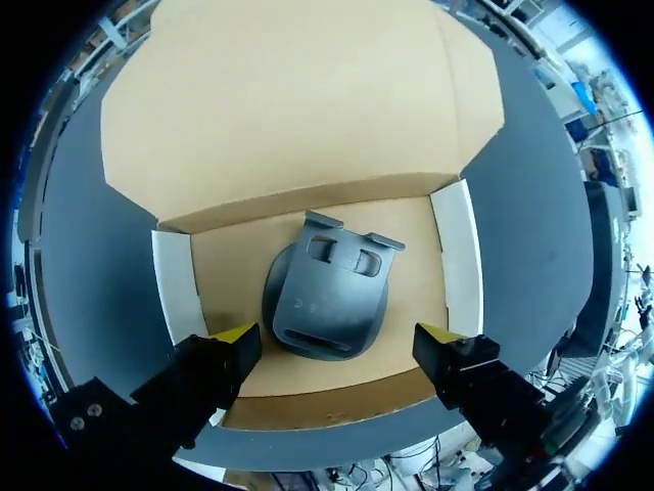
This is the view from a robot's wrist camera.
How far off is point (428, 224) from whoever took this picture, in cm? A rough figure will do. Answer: Approximately 16 centimetres.
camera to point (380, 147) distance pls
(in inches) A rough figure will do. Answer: Close to 4 inches.
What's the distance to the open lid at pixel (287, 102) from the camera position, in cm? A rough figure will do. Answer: 9 centimetres or so.
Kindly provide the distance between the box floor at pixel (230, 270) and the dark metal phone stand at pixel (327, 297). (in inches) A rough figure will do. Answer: ~3 inches
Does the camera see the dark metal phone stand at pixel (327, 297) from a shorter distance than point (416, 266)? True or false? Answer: true
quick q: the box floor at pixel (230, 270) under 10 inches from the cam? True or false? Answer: true
